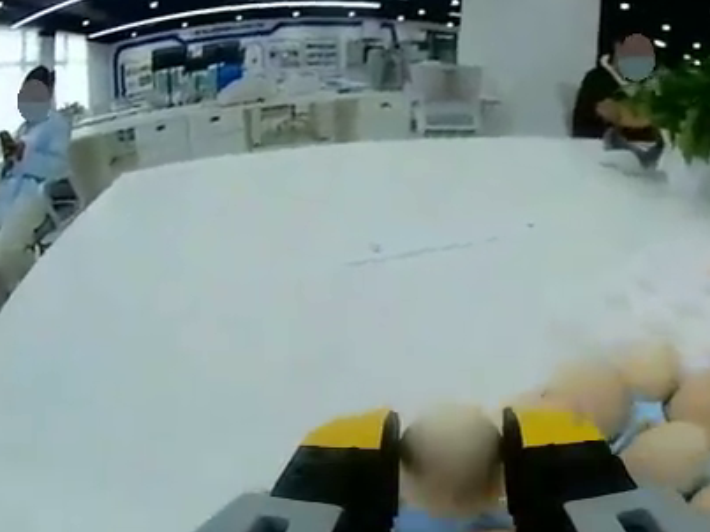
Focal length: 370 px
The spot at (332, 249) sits 408 millimeters from the camera.
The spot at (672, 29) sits 2552 millimeters from the camera.
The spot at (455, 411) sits 106 millimeters from the camera.
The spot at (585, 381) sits 150 millimeters from the camera.
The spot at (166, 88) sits 4571 millimeters from the camera.
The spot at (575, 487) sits 57 millimeters from the camera.
